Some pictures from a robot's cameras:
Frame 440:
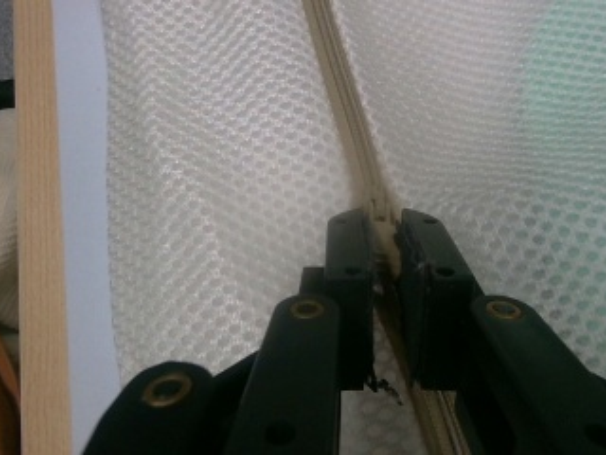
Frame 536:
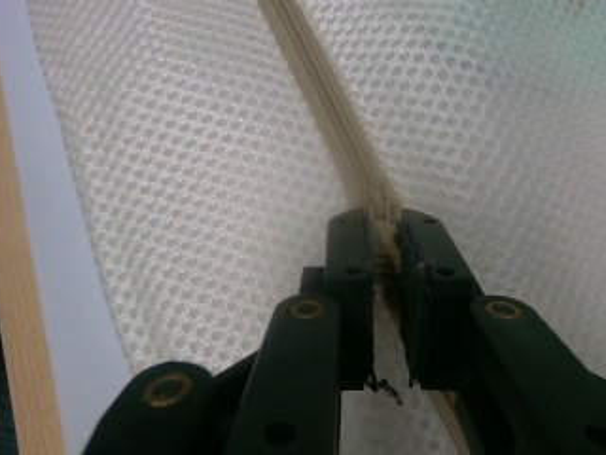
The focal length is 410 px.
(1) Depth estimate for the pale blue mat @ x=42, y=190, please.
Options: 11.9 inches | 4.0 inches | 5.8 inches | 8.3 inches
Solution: 5.8 inches
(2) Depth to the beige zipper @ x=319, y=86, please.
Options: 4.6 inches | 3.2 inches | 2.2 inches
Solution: 4.6 inches
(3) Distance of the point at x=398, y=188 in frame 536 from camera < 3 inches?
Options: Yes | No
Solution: No
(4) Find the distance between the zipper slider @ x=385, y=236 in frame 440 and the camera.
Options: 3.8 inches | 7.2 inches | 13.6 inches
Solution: 3.8 inches
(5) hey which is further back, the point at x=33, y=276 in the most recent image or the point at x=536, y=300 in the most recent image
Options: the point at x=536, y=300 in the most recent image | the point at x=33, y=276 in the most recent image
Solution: the point at x=33, y=276 in the most recent image
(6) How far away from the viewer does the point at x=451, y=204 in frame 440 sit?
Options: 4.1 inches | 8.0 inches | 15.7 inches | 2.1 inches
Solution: 4.1 inches
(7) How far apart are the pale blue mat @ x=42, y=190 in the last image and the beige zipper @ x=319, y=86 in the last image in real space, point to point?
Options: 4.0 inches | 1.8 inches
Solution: 4.0 inches
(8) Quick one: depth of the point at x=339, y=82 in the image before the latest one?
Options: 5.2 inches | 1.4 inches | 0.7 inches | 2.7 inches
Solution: 5.2 inches
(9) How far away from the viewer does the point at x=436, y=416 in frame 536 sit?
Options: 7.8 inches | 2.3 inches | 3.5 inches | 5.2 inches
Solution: 3.5 inches
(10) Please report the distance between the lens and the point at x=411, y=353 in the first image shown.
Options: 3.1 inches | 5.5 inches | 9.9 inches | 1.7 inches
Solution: 3.1 inches
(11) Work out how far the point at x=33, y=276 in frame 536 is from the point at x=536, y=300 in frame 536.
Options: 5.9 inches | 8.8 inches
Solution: 5.9 inches
